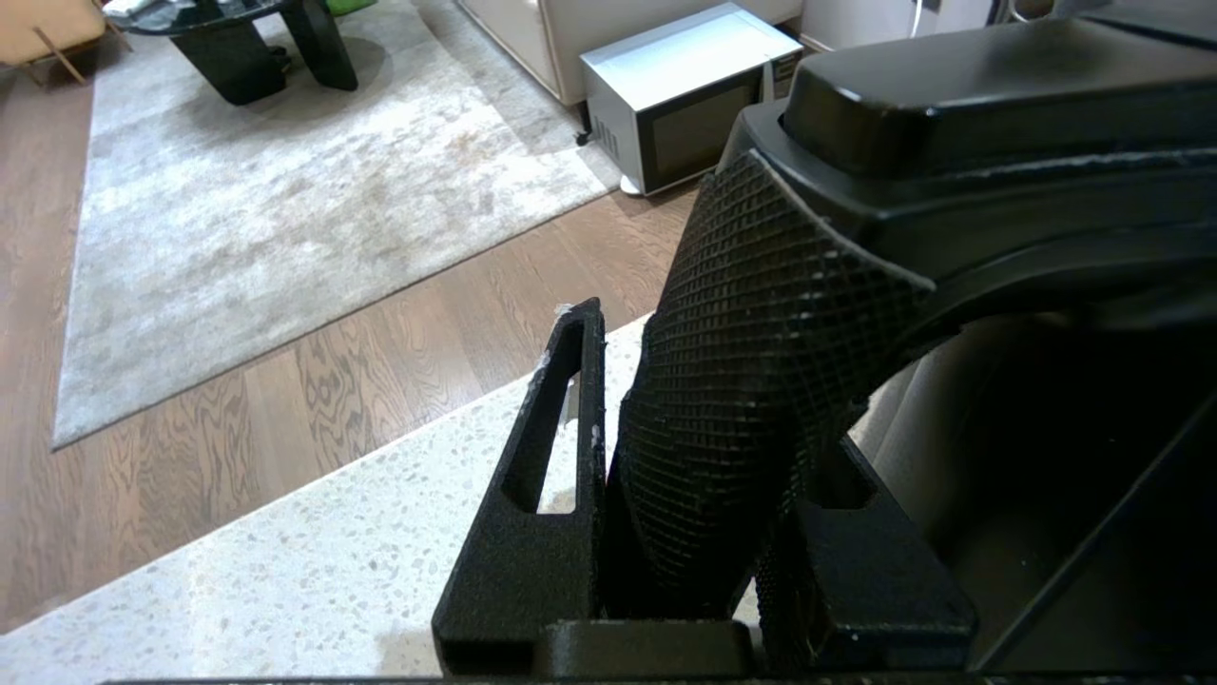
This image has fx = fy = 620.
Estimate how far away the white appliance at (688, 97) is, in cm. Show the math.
Physical size ≈ 59.2 cm
Edge pixels: (593, 132), (799, 58)
Size in pixels = √((799 - 593)² + (132 - 58)²) = 219 px
Distance from the camera = focal length × physical size / size in pixels = 620 × 59.2 / 219 = 167.6 cm
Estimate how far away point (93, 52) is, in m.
2.983
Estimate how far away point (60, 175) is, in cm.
230.5
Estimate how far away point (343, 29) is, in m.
2.752
